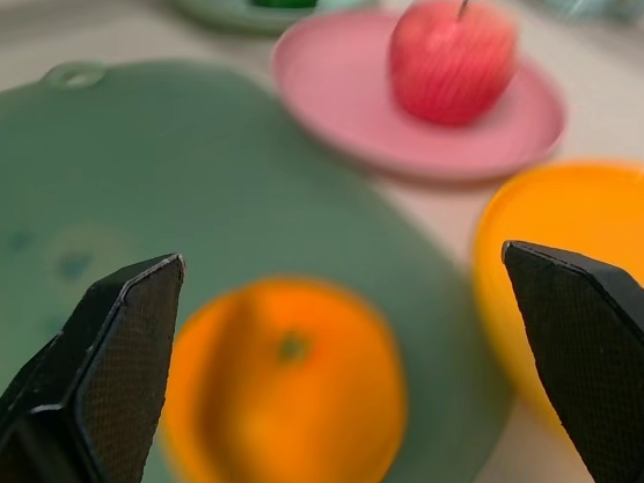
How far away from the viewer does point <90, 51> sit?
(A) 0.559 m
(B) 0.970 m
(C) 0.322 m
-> C
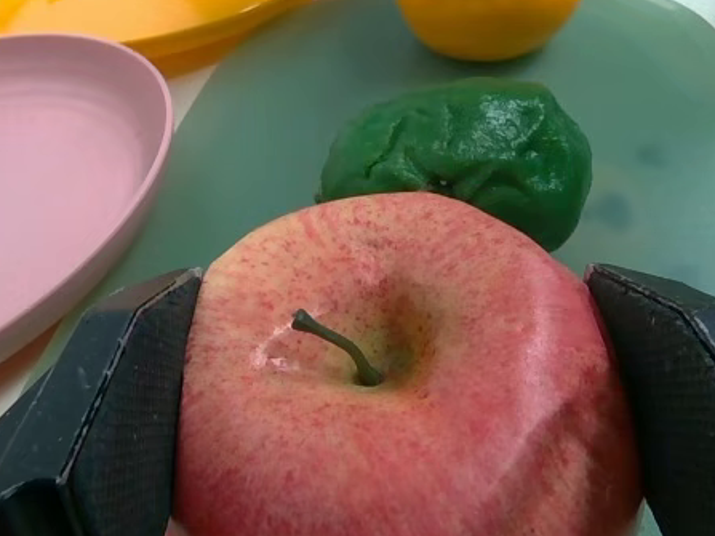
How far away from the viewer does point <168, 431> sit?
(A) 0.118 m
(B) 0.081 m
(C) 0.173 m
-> B
